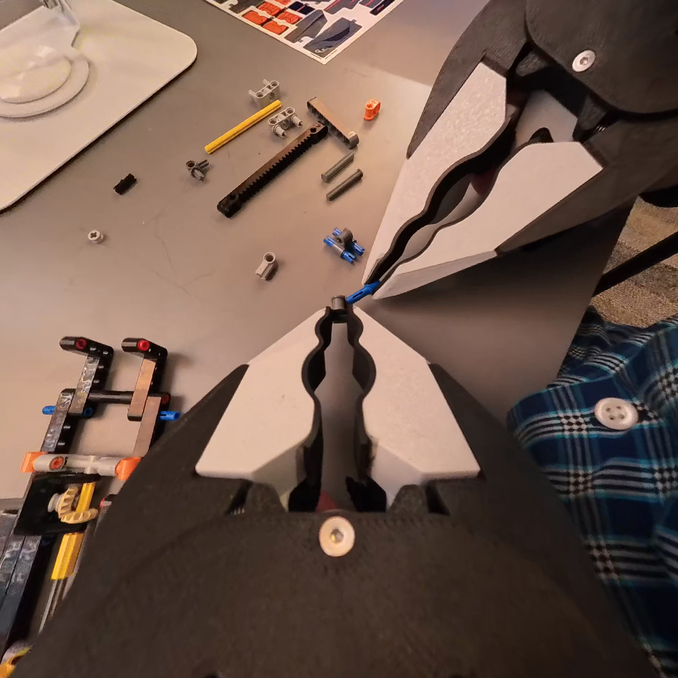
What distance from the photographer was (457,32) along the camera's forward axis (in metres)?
0.255

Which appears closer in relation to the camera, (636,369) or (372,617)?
(372,617)

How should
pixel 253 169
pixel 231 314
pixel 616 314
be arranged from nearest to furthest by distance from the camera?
1. pixel 231 314
2. pixel 253 169
3. pixel 616 314

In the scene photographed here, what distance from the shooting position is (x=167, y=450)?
0.068 metres

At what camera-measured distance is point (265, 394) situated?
8.3cm

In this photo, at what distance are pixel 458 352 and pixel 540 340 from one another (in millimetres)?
49

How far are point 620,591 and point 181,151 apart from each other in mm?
312

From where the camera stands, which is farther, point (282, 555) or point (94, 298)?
point (94, 298)

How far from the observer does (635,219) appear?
1.043m

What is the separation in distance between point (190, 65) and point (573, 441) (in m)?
0.366

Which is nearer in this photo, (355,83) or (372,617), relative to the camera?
(372,617)

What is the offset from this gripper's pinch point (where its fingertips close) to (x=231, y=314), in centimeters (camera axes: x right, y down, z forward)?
(-6.5, 0.1, 1.9)

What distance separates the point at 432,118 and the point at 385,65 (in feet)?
0.593

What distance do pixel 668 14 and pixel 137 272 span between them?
0.250 metres

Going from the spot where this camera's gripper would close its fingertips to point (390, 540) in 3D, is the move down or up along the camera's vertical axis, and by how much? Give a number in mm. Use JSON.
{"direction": "down", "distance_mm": 50}

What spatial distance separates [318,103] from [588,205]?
0.203m

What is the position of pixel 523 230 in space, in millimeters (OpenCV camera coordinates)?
(74, -43, 114)

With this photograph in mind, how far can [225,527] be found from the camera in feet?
0.165

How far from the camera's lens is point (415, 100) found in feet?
0.747

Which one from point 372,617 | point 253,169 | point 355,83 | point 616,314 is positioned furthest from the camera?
point 616,314

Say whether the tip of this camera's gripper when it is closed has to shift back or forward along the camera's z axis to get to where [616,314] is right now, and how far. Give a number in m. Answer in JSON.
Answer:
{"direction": "forward", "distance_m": 0.789}

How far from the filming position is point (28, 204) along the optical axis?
0.196 m

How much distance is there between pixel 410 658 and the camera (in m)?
0.037

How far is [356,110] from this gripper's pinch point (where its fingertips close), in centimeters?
18.1

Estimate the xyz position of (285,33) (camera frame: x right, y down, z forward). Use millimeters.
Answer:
(-48, -274, 255)

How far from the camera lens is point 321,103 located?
0.217 metres

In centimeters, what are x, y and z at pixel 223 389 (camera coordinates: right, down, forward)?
(-3.5, 1.5, 8.5)
